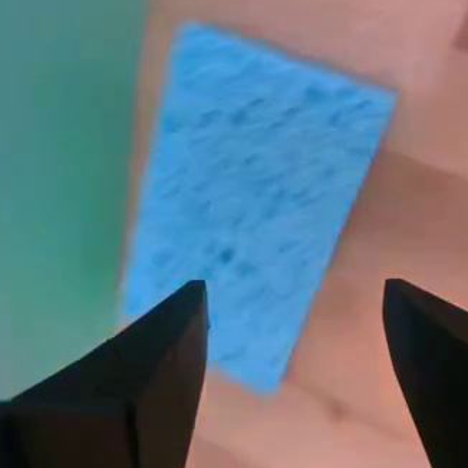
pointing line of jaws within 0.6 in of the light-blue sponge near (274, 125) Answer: no
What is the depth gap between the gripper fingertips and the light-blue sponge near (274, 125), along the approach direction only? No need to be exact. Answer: 2 in
